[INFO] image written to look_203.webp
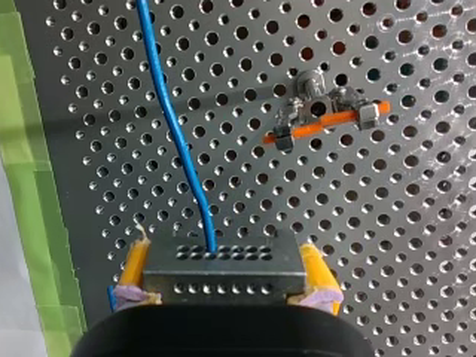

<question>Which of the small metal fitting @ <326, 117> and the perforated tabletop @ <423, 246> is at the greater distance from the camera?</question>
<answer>Looks like the perforated tabletop.</answer>
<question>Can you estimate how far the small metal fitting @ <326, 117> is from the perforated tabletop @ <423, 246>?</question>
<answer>About 21.4 centimeters apart.</answer>
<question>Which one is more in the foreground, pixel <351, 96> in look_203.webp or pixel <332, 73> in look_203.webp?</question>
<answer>Pixel <351, 96> in look_203.webp is nearer the lens.</answer>
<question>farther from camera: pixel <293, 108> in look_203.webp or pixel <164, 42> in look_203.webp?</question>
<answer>I think pixel <164, 42> in look_203.webp.</answer>
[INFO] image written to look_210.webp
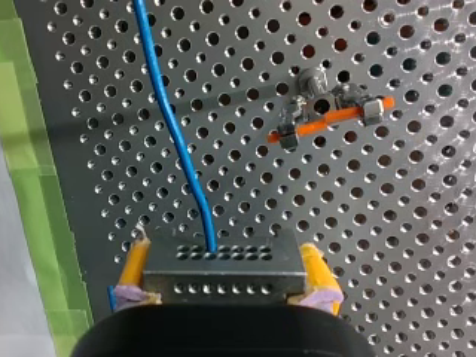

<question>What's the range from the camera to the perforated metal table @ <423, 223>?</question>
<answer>32.0 centimeters from the camera.</answer>
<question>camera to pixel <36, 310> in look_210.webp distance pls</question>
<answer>Depth: 38.8 centimeters.</answer>
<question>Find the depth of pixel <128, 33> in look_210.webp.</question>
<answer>The depth is 30.7 centimeters.</answer>
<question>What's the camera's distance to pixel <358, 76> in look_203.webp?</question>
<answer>Close to 29.7 centimeters.</answer>
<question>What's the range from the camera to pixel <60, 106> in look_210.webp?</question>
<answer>Around 32.9 centimeters.</answer>
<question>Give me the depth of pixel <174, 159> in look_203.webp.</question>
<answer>About 33.1 centimeters.</answer>
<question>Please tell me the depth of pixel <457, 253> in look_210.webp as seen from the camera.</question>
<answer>Looks like 32.3 centimeters.</answer>
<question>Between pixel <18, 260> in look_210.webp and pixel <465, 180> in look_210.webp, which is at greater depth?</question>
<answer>Pixel <18, 260> in look_210.webp is the more distant one.</answer>
